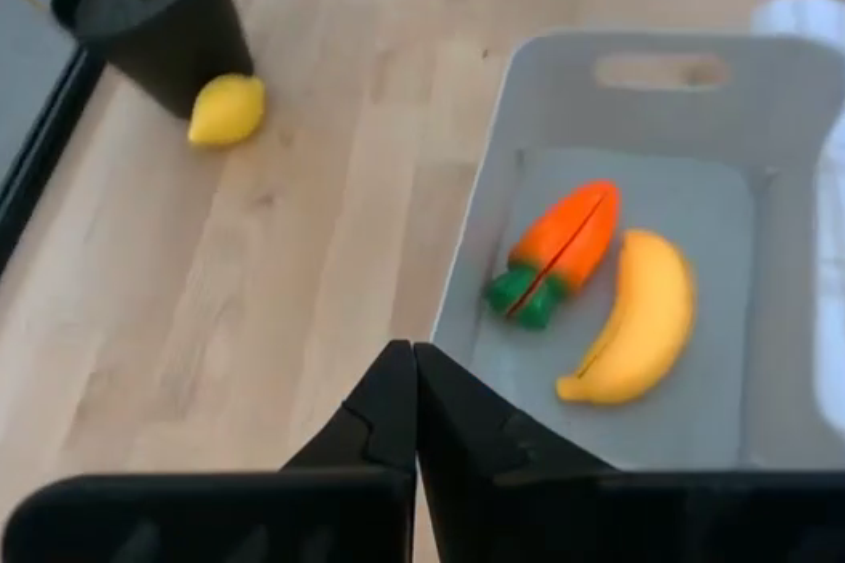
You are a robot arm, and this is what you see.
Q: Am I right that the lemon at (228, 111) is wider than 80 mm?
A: No.
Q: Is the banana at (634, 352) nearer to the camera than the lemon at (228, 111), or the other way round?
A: The banana.
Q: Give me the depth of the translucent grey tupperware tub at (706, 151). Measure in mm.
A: Approximately 284 mm.
